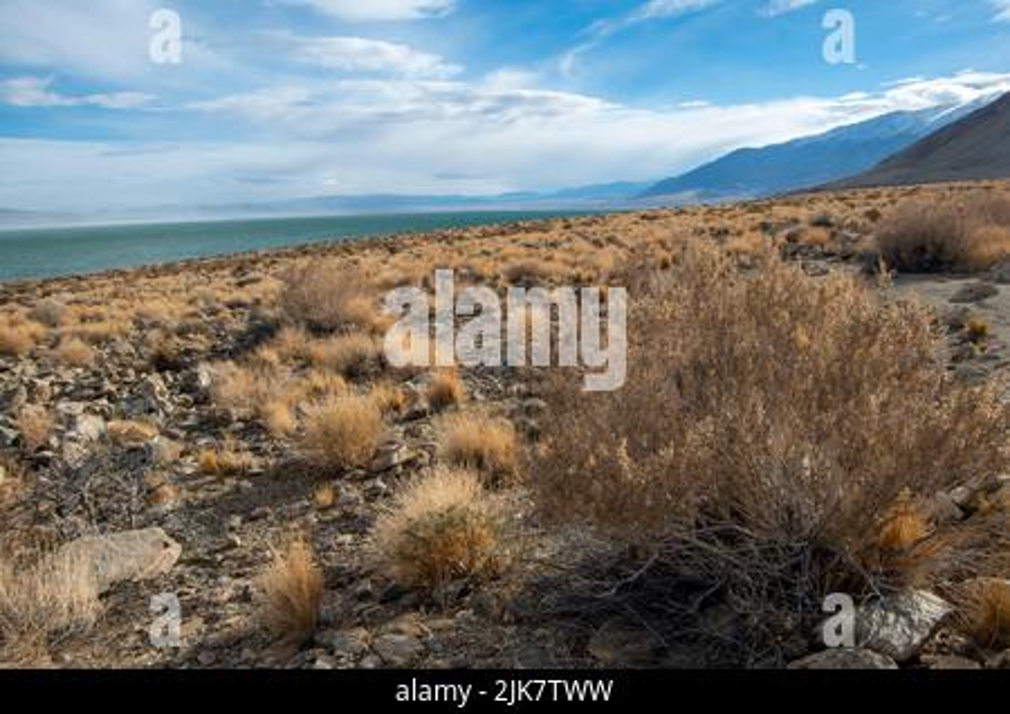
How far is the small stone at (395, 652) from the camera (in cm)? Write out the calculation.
Endpoints: (372, 649), (424, 649)
True size ≈ 21.6 cm
Size in the image = 424 - 372 = 52 px
Focal length ≈ 810 px
Depth = focal length · true size / size in the image = 810 · 21.6 / 52 = 336.5 cm
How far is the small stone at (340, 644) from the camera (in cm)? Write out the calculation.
Endpoints: (317, 641), (370, 636)
True size ≈ 22.8 cm
Size in the image = √((370 - 317)² + (641 - 636)²) = 53 px
Depth = focal length · true size / size in the image = 810 · 22.8 / 53 = 348.5 cm
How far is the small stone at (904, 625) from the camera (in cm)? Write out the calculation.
Endpoints: (857, 641), (951, 608)
True size ≈ 35.9 cm
Size in the image = √((951 - 857)² + (641 - 608)²) = 100 px
Depth = focal length · true size / size in the image = 810 · 35.9 / 100 = 290.8 cm
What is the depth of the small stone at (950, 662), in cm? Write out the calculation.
Endpoints: (921, 661), (978, 661)
True size ≈ 19.6 cm
Size in the image = 978 - 921 = 57 px
Depth = focal length · true size / size in the image = 810 · 19.6 / 57 = 278.5 cm
